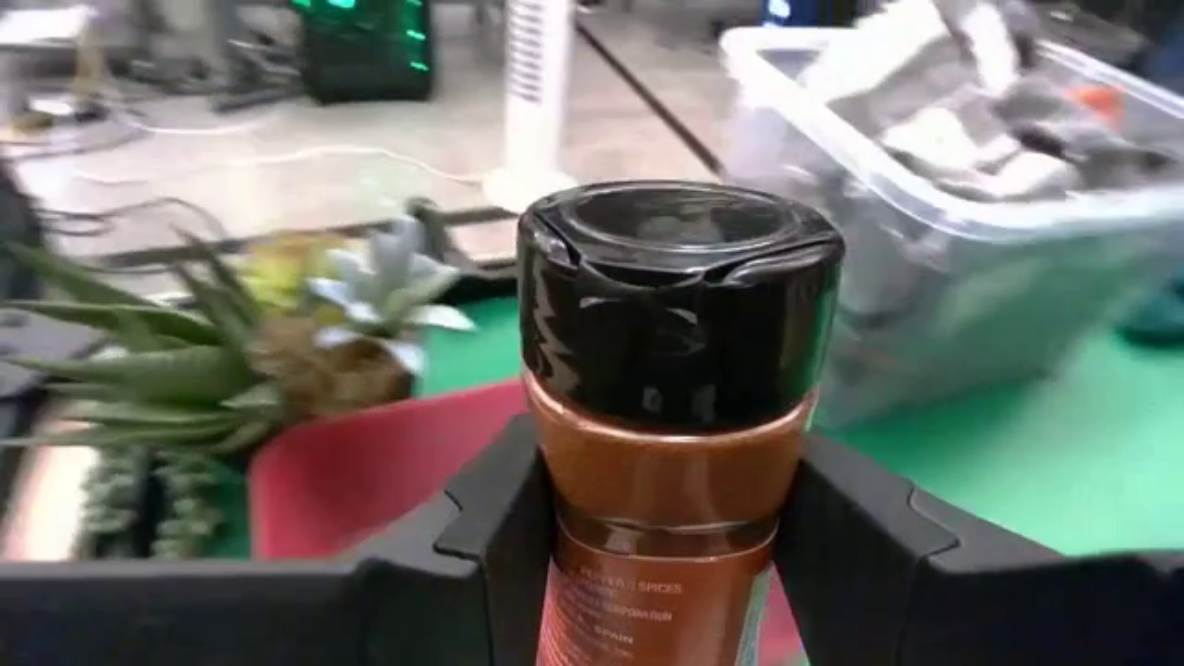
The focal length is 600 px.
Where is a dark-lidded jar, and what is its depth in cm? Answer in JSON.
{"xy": [679, 278], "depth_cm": 6.6}
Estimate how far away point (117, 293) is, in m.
0.18
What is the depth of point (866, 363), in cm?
28.8
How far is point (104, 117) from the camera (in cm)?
227.0
